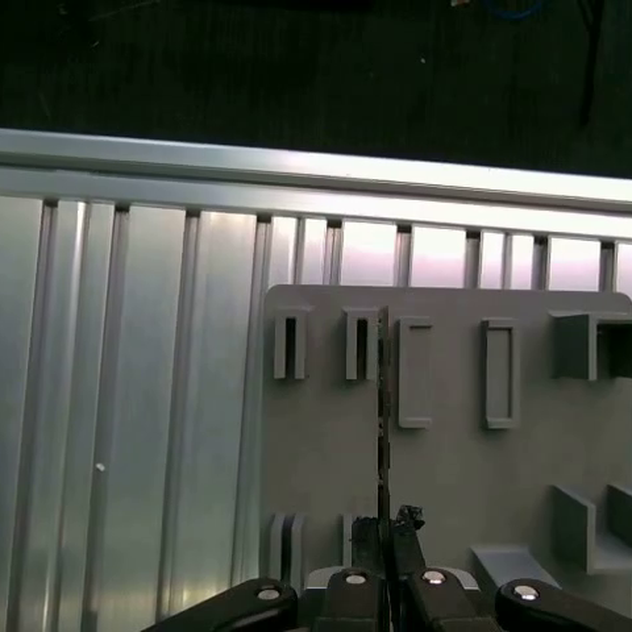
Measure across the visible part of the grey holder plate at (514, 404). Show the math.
Actual size ≈ 20.4 cm
Edge pixels: (262, 443), (631, 452)
Apparent size = √((631 - 262)² + (452 - 443)²) = 369 px
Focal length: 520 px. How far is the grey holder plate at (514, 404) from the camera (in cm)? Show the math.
Distance = focal length · actual size / apparent size = 520 · 20.4 / 369 = 28.7 cm
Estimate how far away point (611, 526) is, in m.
0.28
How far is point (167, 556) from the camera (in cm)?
28.4
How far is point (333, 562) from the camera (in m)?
0.28
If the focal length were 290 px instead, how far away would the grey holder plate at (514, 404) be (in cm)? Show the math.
Distance = focal length · actual size / apparent size = 290 · 20.4 / 369 = 16.0 cm
